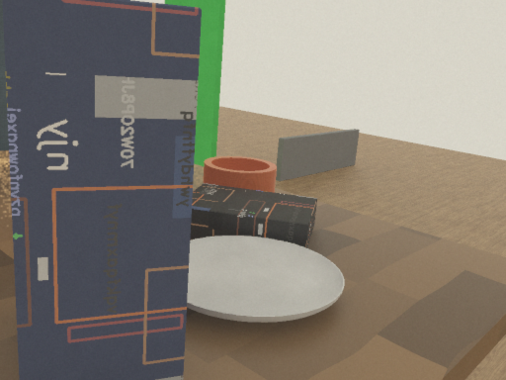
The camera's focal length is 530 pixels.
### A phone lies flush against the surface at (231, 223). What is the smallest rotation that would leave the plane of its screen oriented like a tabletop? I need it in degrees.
90

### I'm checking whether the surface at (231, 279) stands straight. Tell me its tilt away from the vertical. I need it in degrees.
90

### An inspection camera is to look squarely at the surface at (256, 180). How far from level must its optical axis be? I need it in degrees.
0

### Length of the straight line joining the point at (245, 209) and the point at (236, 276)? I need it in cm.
10.4

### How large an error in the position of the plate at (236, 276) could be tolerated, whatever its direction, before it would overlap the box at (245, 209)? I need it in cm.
0.6

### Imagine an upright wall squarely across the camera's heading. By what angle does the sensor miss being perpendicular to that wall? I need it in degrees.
75

